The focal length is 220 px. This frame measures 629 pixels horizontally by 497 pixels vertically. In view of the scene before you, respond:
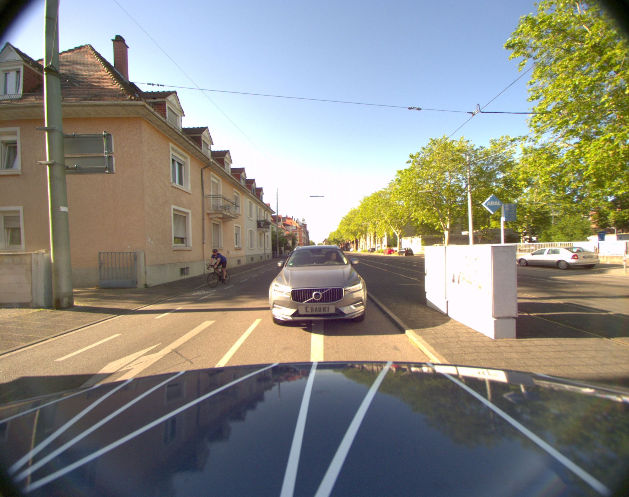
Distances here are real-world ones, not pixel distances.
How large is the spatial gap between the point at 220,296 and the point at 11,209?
9.74 metres

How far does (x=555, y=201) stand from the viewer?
124 feet

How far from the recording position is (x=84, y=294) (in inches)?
334

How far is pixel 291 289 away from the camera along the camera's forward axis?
404 cm

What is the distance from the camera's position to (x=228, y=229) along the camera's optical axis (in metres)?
17.9

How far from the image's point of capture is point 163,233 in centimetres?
1049

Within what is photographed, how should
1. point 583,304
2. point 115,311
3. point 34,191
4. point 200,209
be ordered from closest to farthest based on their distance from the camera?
point 583,304 < point 115,311 < point 34,191 < point 200,209

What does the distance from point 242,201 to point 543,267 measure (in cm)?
2476

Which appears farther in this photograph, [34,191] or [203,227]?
[203,227]

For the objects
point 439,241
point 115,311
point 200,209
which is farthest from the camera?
point 439,241

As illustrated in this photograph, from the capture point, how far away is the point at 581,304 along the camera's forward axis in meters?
5.50

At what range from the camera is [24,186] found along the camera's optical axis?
30.2 ft

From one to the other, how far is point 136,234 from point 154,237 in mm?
742

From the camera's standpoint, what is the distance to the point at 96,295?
27.6 feet

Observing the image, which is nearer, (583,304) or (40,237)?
(583,304)

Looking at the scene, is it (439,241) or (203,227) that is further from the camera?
(439,241)

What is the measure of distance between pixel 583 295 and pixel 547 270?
34.1ft

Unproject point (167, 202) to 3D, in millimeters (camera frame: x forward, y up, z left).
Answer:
(10761, 2350, 7221)

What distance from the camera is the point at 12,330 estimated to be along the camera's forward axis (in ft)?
15.7

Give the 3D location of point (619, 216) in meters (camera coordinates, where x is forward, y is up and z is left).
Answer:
(35.33, 5.49, -48.56)

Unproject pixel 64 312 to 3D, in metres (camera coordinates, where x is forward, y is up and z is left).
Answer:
(5.90, -1.65, 6.70)

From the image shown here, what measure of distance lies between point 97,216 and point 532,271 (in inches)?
908

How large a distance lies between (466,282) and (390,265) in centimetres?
1449
